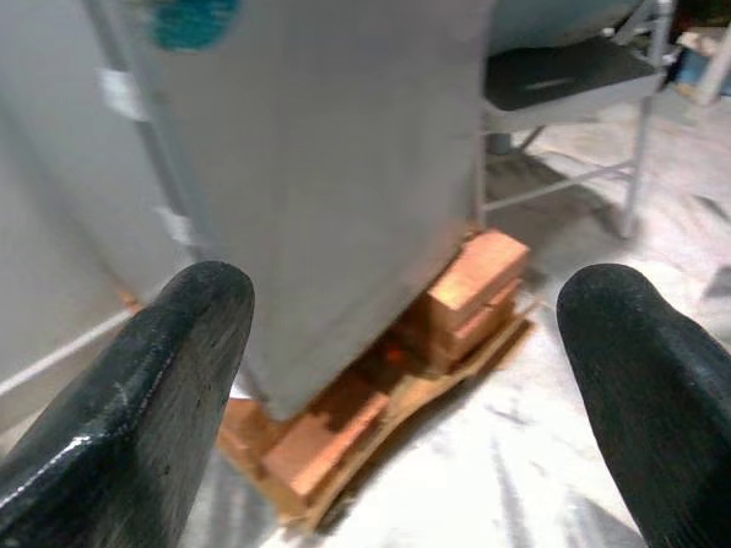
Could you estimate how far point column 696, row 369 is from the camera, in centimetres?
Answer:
Point column 696, row 369 sits about 6.6 centimetres away.
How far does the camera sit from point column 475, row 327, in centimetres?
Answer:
85.0 centimetres.
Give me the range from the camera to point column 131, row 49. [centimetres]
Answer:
The camera is 29.6 centimetres from point column 131, row 49.
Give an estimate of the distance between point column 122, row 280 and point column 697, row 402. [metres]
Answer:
0.843 metres
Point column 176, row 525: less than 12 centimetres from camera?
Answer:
yes
